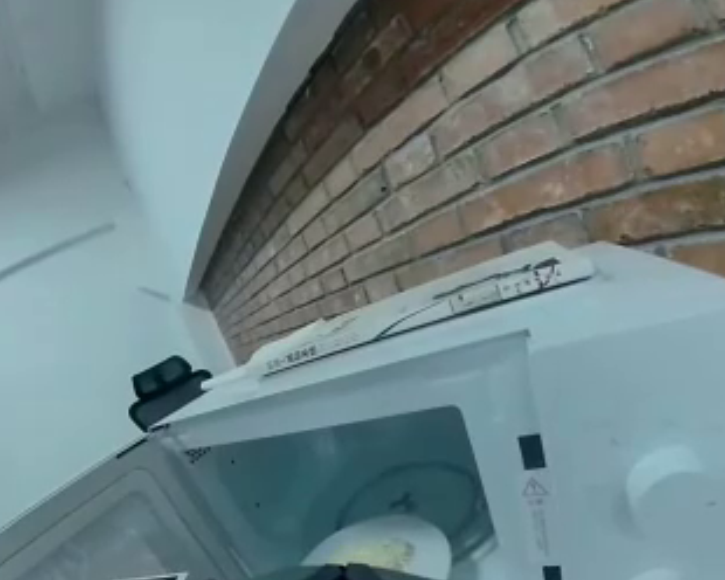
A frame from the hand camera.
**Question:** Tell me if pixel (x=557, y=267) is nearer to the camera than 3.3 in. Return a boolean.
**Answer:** False

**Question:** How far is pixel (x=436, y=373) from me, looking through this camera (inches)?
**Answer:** 6.8 in

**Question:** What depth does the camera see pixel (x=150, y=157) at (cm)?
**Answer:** 142.2 cm

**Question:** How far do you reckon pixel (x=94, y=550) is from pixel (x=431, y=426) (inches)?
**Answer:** 16.4 in

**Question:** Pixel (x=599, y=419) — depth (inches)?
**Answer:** 4.7 in

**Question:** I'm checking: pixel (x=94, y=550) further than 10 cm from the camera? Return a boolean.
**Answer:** True

